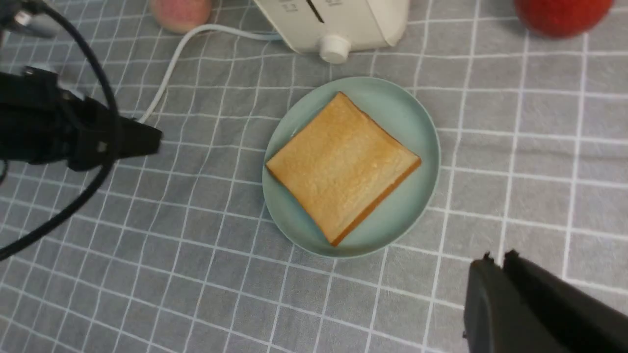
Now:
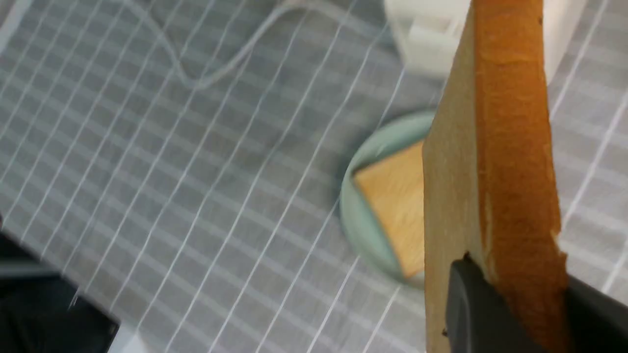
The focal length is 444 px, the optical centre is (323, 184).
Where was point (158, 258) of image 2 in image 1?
[110, 315]
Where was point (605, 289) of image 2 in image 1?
[511, 191]
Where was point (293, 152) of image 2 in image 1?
[219, 173]
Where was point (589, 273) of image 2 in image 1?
[493, 183]
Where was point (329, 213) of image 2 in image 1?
[259, 216]
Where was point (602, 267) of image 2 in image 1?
[502, 174]
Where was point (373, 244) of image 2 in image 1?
[304, 227]
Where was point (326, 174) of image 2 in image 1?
[251, 181]
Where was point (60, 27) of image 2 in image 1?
hidden
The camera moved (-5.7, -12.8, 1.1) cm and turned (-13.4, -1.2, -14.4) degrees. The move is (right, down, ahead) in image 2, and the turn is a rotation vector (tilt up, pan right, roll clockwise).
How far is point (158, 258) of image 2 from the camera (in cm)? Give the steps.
Match in image 1: (110, 315)
Lens distortion: small
With the camera's turn undone = (110, 315) rotated by (13.4, 1.2, 14.4) degrees = (115, 155)
Disparity in y = 155 - 258 = -103 px
Pixels from centre = 155 - 184 = -29 px
Depth = (focal length * move down - pixels from centre * move ahead) / disparity = (444 * (-12.8) - (-29) * 1.1) / (-103) = (-5683.2 - (-31.9)) / (-103) = -5651.3 / (-103) = 54.9 cm
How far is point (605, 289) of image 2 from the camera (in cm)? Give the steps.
Match in image 1: (511, 191)
Lens distortion: small
With the camera's turn undone = (511, 191) rotated by (13.4, 1.2, 14.4) degrees = (530, 136)
Disparity in y = 136 - 289 = -153 px
Pixels from centre = 136 - 184 = -48 px
Depth = (focal length * move down - pixels from centre * move ahead) / disparity = (444 * (-12.8) - (-48) * 1.1) / (-153) = (-5683.2 - (-52.8)) / (-153) = -5630.4 / (-153) = 36.8 cm
